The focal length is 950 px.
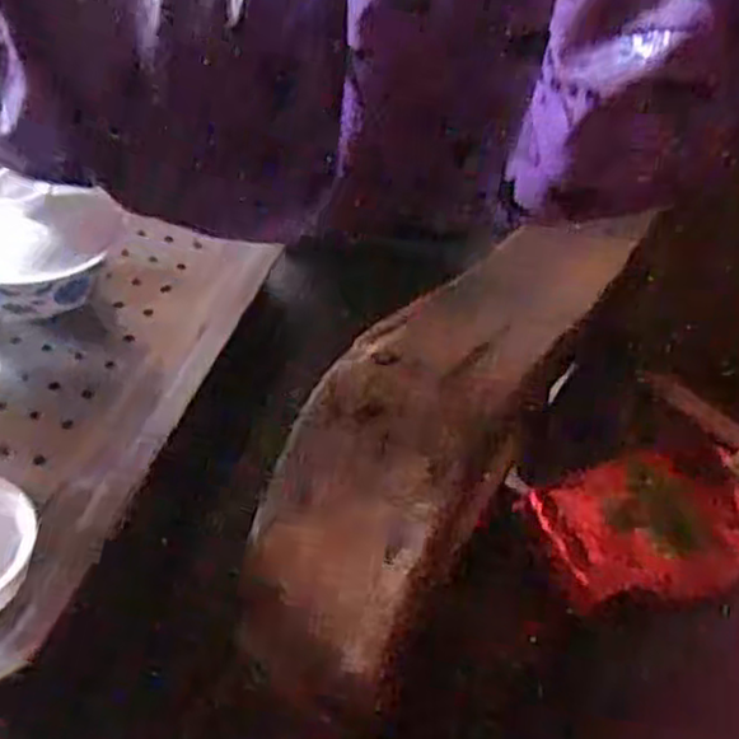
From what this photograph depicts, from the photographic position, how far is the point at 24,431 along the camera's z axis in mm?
413

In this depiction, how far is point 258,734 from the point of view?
1.243ft

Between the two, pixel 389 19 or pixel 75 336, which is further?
pixel 75 336

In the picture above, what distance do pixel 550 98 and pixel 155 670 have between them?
0.877 feet

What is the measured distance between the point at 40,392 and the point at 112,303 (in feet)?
0.24

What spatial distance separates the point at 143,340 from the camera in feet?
1.56

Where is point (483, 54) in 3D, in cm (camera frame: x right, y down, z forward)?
(3.2, -8.8, 26.6)

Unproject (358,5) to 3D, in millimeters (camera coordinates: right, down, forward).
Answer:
(-3, -100, 259)

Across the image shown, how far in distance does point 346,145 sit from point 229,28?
0.163 ft

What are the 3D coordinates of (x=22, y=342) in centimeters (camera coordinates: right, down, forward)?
(-16.9, -1.3, 45.3)

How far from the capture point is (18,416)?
0.42 meters

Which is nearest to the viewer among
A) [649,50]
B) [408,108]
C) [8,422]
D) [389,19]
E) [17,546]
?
[649,50]

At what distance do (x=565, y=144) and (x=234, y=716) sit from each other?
258 mm

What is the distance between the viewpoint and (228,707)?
0.38m

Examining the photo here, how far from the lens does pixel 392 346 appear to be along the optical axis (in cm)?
40.1

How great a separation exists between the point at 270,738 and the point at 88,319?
0.21 meters

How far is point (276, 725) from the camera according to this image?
382 mm

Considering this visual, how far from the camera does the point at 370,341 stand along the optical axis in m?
0.40

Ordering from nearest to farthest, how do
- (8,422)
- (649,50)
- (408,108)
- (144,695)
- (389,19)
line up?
(649,50) → (389,19) → (408,108) → (144,695) → (8,422)

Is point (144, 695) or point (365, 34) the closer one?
point (365, 34)

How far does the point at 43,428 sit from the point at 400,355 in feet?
0.53

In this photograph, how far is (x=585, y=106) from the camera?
0.775 ft
